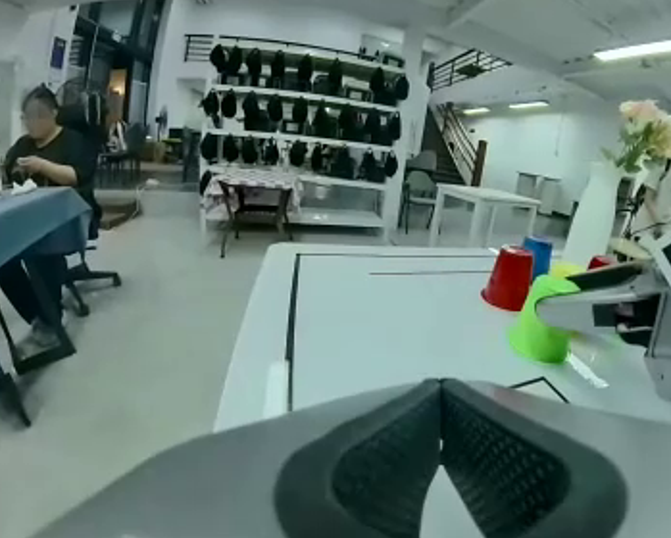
Input: At what distance from the camera does the point at (498, 2) appear, in metres? Reply in plain English.
Output: The estimated depth of the point at (498, 2) from the camera is 2.03 m.
Input: The point at (548, 62) is how far from the point at (593, 110), in metres? Reply in plain English.
Output: The point at (548, 62) lies at a distance from the point at (593, 110) of about 1.23 m.
Input: how far away is the point at (537, 8) from the point at (402, 100)
I need it in metres. Reply in plain English.
Output: The distance from the point at (402, 100) to the point at (537, 8) is 1.88 m.
Input: Report the depth value at the point at (537, 8). I need it in metres. Reply in plain English.
Output: The point at (537, 8) sits 1.84 m from the camera.
